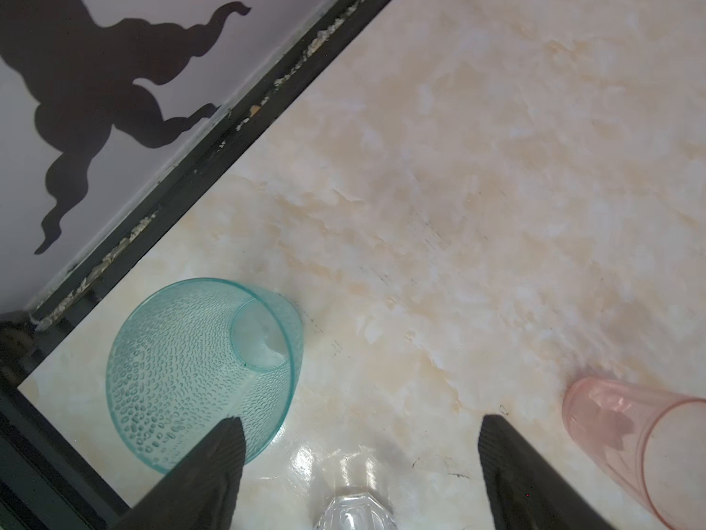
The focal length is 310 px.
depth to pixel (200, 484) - 75 mm
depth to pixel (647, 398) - 192 mm
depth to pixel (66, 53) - 184 mm
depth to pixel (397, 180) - 261 mm
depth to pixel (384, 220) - 259 mm
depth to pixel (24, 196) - 223 mm
